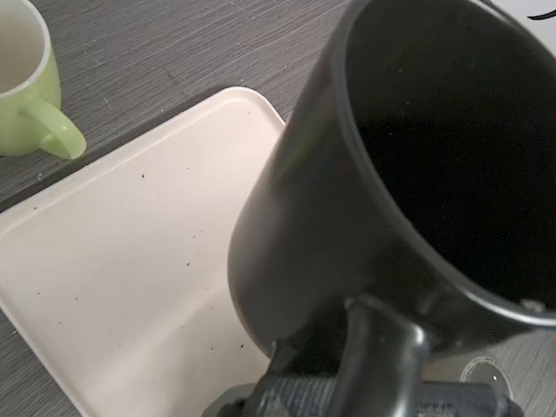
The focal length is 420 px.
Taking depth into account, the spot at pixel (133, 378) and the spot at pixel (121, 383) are 8 mm apart.
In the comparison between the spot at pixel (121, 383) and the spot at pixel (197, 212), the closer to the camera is the spot at pixel (121, 383).
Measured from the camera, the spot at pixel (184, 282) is 369 mm away.
